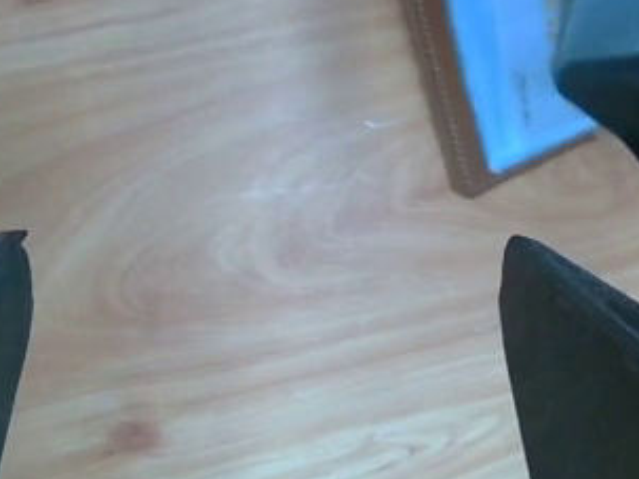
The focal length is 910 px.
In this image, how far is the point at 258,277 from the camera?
29.6 cm

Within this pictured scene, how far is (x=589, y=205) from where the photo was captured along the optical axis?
13.32 inches

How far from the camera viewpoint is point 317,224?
0.983ft

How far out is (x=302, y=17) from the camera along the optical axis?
28.1 centimetres

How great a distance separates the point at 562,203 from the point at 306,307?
0.335ft

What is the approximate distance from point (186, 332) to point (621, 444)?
203 mm

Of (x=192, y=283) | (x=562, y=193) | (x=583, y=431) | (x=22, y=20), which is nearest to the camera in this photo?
(x=583, y=431)

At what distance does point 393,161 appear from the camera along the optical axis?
30.4 cm

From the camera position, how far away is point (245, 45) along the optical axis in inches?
10.89

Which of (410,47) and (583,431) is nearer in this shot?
(583,431)

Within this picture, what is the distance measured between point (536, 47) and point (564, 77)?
0.01 m

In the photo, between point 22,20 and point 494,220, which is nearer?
point 22,20

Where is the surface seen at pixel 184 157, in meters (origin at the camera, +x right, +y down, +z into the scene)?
(-0.042, -0.025, 0.278)

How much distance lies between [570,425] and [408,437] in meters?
0.22

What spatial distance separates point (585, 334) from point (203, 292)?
191 mm

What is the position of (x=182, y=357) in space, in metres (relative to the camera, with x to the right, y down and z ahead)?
(-0.044, 0.037, 0.293)

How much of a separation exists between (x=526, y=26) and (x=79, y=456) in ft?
0.65

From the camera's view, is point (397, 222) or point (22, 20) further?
point (397, 222)

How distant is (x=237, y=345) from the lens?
0.30 metres

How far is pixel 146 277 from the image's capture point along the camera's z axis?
0.28 metres

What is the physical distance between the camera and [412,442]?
13.10 inches

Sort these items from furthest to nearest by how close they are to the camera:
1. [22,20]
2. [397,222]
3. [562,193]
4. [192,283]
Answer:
[562,193]
[397,222]
[192,283]
[22,20]

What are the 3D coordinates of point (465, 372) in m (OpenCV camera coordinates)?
(0.051, 0.046, 0.335)
